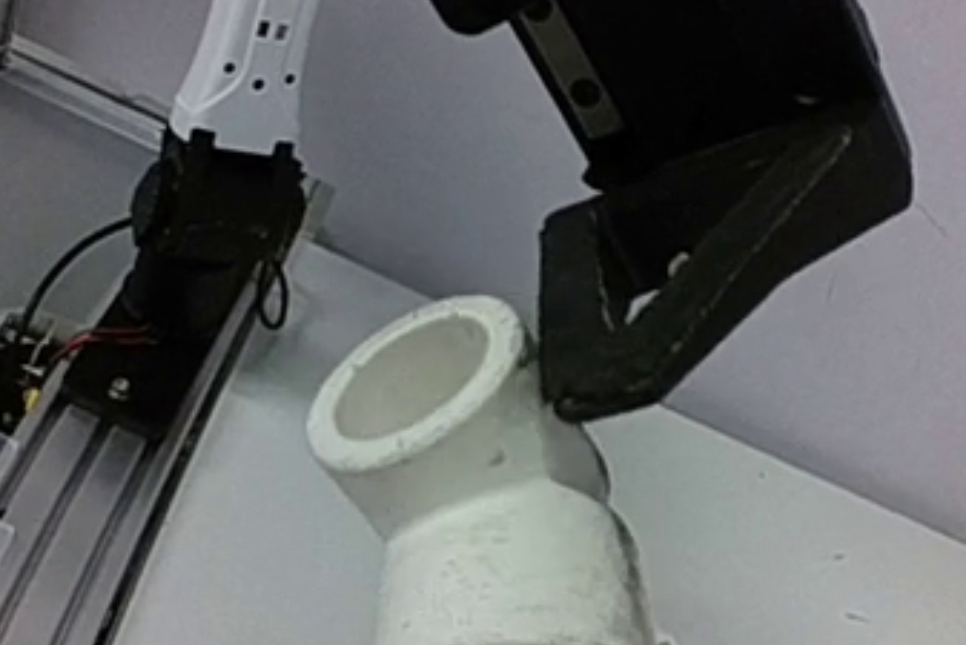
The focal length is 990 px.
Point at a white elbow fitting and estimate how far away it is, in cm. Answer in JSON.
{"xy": [514, 620], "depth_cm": 10.9}
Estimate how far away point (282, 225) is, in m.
0.53
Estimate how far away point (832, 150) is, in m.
0.15
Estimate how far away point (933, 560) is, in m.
0.89
